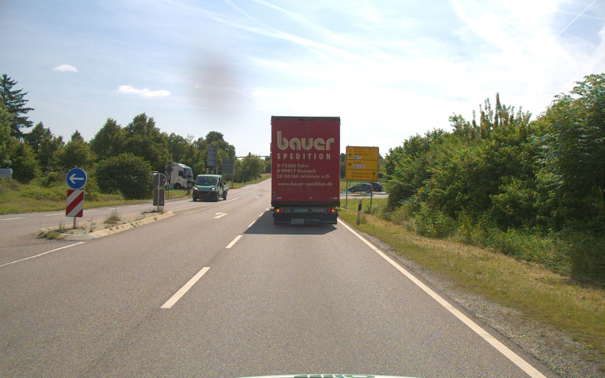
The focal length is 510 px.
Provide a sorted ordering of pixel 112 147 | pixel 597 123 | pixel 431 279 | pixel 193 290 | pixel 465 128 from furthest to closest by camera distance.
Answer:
pixel 112 147
pixel 465 128
pixel 597 123
pixel 431 279
pixel 193 290

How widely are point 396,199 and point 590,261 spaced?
19.6 m

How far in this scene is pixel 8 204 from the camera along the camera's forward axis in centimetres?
2827

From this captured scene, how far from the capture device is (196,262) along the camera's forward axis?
995cm

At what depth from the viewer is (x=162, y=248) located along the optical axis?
11.9 meters

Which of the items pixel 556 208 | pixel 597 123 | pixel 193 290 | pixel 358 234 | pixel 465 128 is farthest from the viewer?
pixel 465 128

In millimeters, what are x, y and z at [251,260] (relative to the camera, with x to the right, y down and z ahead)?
(-1130, 1442, 10269)

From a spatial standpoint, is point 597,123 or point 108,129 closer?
point 597,123

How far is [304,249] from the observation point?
40.1 feet

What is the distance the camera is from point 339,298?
7025 mm

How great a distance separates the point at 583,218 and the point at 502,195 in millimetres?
2899

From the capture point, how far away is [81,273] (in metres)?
8.60

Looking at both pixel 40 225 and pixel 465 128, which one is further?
pixel 465 128

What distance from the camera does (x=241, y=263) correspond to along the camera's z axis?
9.95 meters

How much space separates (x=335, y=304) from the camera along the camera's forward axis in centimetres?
667

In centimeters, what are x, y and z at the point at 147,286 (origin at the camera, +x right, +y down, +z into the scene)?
(-237, 143, 755)

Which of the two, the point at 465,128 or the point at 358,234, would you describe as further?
the point at 465,128

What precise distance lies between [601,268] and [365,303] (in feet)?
16.5

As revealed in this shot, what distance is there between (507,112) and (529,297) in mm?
24375

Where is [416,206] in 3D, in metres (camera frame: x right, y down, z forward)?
(5.23, 0.95, 24.48)

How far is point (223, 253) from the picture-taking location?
11341 mm

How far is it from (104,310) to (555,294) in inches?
248

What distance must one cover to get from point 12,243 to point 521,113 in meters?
27.4
